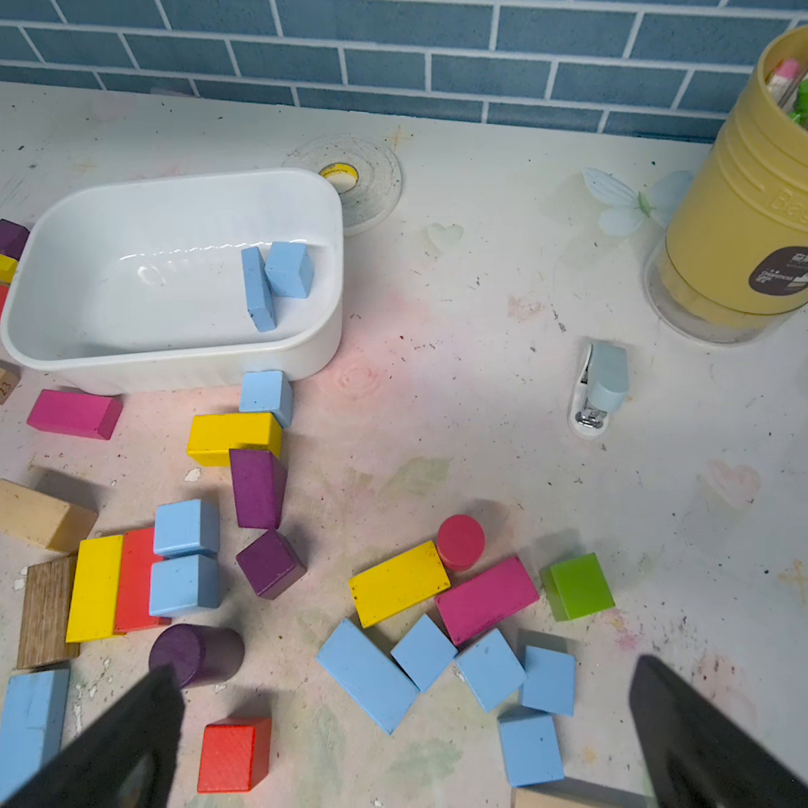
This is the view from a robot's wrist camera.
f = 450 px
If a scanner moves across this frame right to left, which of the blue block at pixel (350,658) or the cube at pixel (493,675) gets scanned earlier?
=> The cube
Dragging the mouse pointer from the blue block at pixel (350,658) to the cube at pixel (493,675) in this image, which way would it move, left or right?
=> Right
